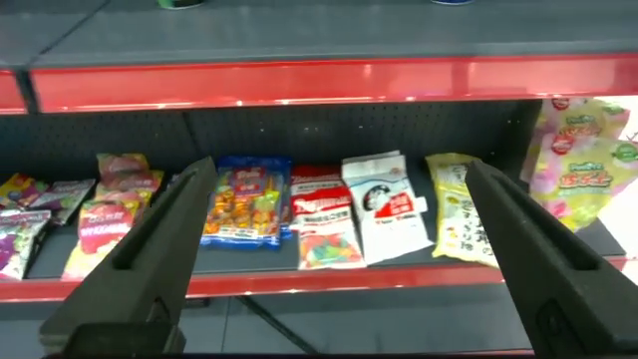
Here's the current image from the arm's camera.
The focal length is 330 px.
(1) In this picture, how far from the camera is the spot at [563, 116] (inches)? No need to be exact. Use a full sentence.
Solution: The camera is separated from the spot at [563, 116] by 26 inches.
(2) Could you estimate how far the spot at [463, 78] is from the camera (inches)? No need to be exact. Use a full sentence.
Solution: The camera's distance to the spot at [463, 78] comes out to 12 inches.
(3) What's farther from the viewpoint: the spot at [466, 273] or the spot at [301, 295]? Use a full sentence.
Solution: Comparing the spot at [301, 295] and the spot at [466, 273], the more distant object is the spot at [301, 295].
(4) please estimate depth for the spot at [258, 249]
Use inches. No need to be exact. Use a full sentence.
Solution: The image puts the spot at [258, 249] at a depth of 25 inches.
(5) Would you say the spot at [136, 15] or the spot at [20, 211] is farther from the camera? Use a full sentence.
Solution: Seen from the camera, of the spot at [136, 15] and the spot at [20, 211] the further one is the spot at [20, 211].
